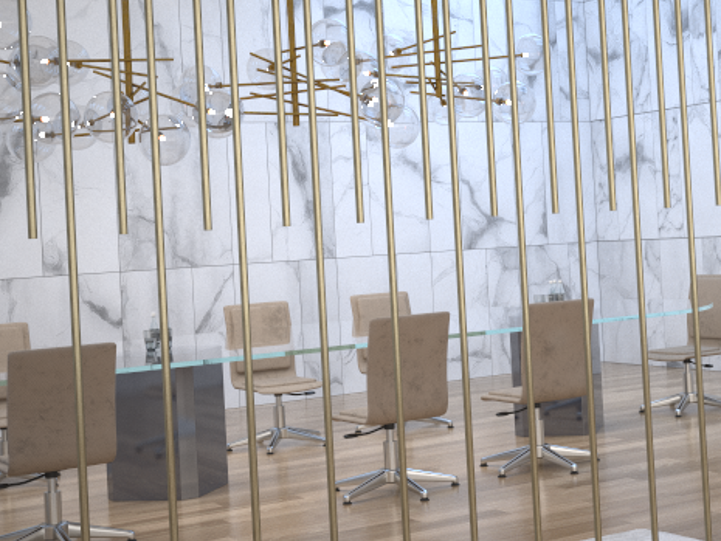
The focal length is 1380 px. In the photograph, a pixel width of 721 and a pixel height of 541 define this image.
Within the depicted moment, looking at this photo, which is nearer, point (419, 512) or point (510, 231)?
point (419, 512)

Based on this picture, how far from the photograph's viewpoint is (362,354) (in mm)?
10379

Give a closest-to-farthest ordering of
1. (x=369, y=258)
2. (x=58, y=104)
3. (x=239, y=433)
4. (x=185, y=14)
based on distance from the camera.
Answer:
1. (x=58, y=104)
2. (x=239, y=433)
3. (x=185, y=14)
4. (x=369, y=258)

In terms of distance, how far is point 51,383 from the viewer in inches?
260

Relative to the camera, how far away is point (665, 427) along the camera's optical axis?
9.40 m

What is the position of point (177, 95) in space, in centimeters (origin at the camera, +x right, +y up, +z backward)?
(-110, 107, -848)

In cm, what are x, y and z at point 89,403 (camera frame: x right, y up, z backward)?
(-127, -62, -672)

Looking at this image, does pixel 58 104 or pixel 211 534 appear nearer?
pixel 211 534

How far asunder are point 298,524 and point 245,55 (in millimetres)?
6190

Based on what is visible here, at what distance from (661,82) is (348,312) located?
824cm

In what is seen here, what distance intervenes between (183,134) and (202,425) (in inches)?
67.6

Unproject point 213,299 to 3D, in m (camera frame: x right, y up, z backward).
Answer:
(-1.26, -0.25, -12.19)

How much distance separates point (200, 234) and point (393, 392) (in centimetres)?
501

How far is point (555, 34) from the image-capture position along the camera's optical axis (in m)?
13.9

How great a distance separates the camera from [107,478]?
8.21 meters

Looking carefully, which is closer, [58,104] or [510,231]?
[58,104]

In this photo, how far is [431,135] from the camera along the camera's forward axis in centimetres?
1319

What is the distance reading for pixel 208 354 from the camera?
25.2ft

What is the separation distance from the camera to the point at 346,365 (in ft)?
41.9

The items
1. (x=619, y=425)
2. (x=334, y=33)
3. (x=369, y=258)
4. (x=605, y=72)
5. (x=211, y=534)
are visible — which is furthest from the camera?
(x=369, y=258)

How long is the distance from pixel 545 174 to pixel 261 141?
121 inches

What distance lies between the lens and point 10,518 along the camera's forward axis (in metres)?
7.85

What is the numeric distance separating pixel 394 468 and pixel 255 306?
2.67 m
